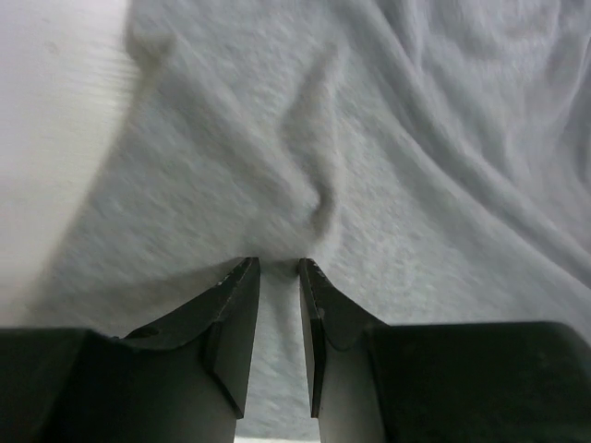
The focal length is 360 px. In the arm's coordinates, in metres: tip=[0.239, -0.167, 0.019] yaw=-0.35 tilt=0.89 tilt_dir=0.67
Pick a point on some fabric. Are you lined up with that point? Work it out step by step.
Fabric: at (399, 143)
Going straight down, the gripper lands at: (277, 266)
Error right in the picture ≈ 0.065 m
Error up in the picture ≈ 0.052 m
Picture right, in the arm's axes = (cos(yaw), sin(yaw)) = (cos(-0.35), sin(-0.35)) = (0.939, -0.343)
Picture up, in the arm's axes = (-sin(yaw), cos(yaw)) = (0.343, 0.939)
Move = error right × picture right + error up × picture up = 0.065 × (0.939, -0.343) + 0.052 × (0.343, 0.939) = (0.079, 0.027) m
Target = tip + move = (0.239, -0.167) + (0.079, 0.027) = (0.318, -0.140) m
Length of the move = √(0.079² + 0.027²) = 0.083 m
Lined up (within 0.02 m)? 0.083 ≥ 0.02, so no
